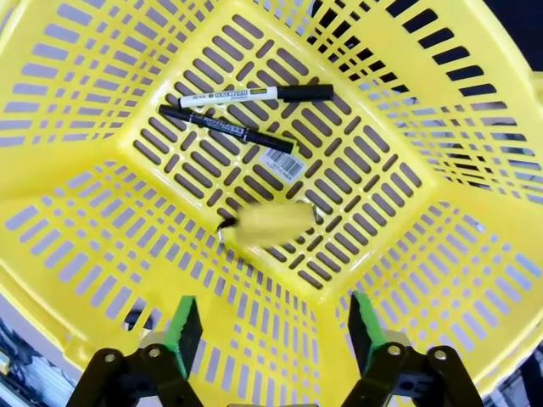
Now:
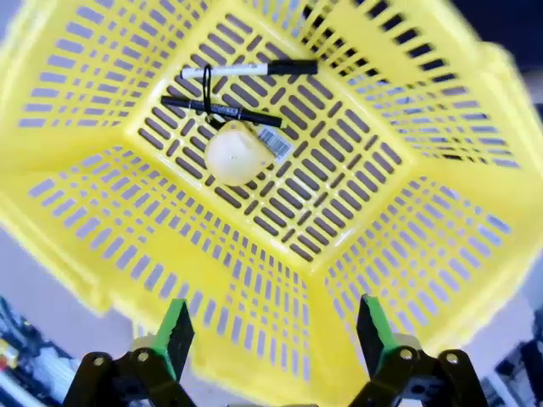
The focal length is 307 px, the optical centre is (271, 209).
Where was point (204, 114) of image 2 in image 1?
[207, 128]
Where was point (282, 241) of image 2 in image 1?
[290, 267]
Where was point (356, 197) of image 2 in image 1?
[372, 222]
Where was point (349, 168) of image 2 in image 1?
[365, 190]
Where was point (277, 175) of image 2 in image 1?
[287, 196]
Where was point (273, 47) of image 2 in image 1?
[286, 53]
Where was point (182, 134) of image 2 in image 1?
[182, 148]
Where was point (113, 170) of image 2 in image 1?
[104, 191]
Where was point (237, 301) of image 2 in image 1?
[244, 345]
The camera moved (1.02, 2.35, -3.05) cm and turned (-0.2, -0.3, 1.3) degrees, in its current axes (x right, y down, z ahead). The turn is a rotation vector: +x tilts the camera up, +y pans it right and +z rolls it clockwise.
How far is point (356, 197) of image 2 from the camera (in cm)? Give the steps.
In image 1: (372, 222)
Lens distortion: small
With the camera's turn undone = (372, 222) rotated by (0.2, 0.3, -1.3) degrees = (374, 219)
Disparity in y = 219 - 197 = 22 px
Pixels from centre = 219 - 209 = 10 px
Depth = (focal length * move down - pixels from centre * move ahead) / disparity = (307 * 2.35 - 10 * (-3.05)) / 22 = (721.45 - (-30.5)) / 22 = 751.95 / 22 = 34.2 cm
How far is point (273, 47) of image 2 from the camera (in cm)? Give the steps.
In image 1: (286, 53)
Lens distortion: too large to triangulate
Depth by eye ~ 28.3 cm
